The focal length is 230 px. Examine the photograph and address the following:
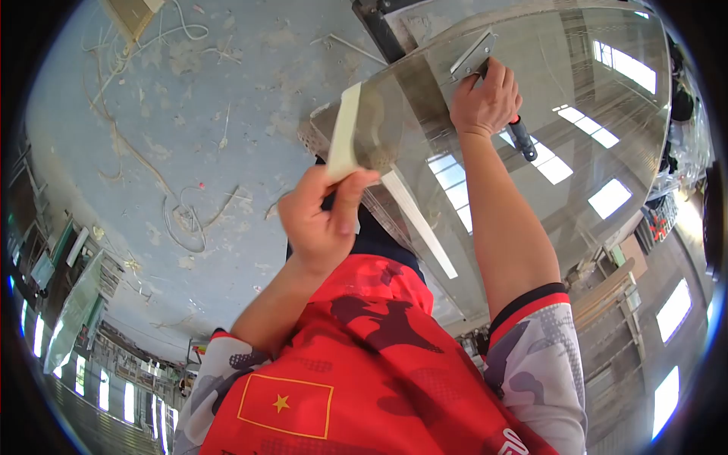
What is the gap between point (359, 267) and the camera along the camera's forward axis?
1.506 ft

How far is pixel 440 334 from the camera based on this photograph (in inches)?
9.68

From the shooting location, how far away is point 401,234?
50.7 centimetres

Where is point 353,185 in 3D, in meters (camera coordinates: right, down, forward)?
(-0.011, -0.031, 0.196)

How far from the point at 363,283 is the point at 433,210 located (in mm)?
1283

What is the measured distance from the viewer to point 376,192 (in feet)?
1.363

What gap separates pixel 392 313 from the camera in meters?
0.286

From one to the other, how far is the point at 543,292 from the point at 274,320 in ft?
1.008

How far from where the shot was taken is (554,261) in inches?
7.26

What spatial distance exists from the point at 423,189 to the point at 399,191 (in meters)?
1.102

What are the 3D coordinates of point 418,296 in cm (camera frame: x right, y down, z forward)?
(11.3, 16.5, 48.7)

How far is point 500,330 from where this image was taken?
169mm

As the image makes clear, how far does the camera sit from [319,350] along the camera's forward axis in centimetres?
20.3

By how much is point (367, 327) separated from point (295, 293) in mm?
90

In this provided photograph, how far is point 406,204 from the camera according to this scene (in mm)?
444

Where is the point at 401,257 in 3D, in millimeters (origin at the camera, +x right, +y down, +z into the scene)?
(81, 86, 544)

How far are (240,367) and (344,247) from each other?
0.703ft
